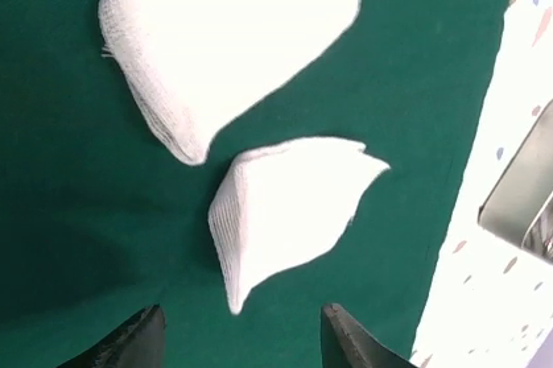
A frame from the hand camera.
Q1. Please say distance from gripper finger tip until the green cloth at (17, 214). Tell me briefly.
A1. From the fingertips, the distance to the green cloth at (17, 214) comes to 0.064 metres.

